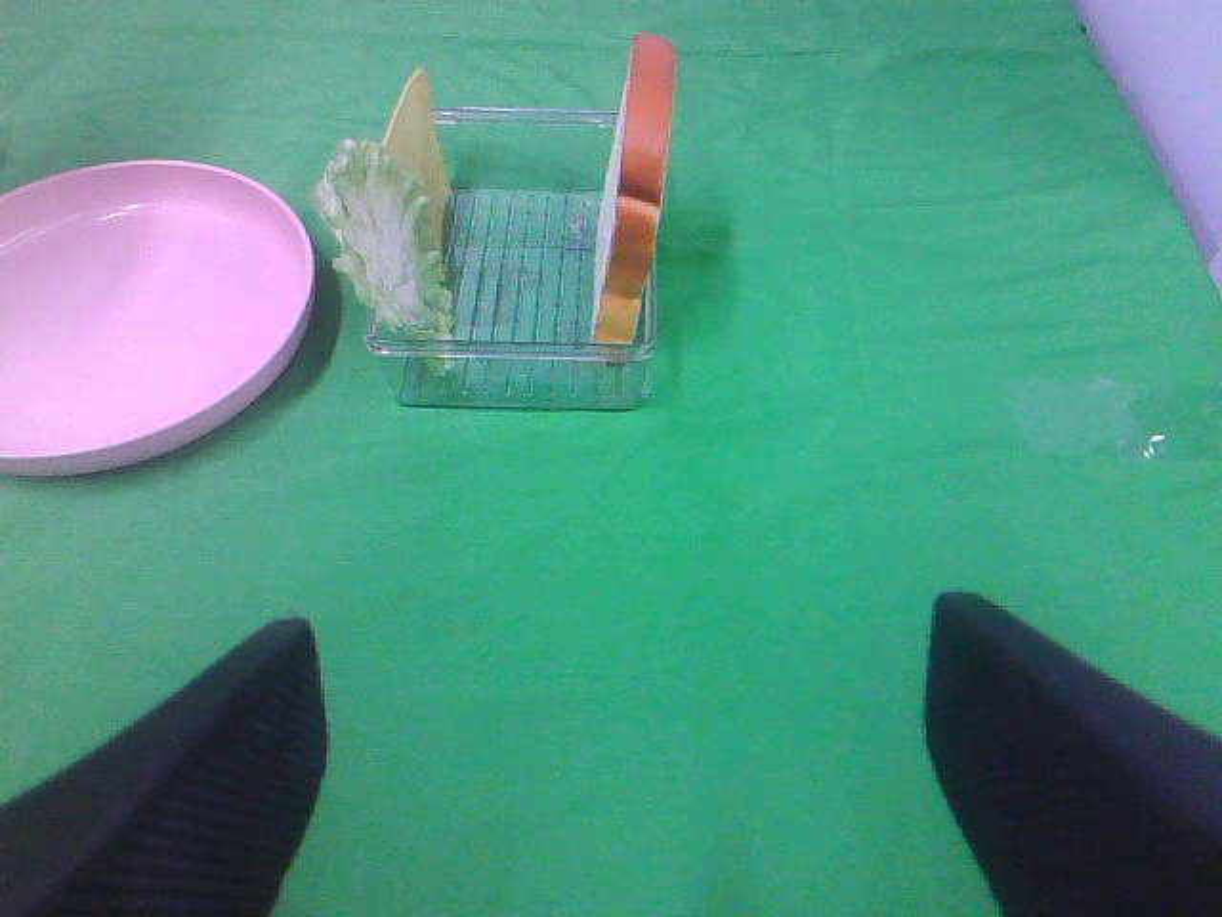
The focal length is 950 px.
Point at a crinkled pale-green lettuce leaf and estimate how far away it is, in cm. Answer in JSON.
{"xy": [371, 201], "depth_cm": 42.6}
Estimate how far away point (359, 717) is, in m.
0.36
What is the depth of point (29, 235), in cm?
52.3
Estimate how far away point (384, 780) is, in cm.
34.8
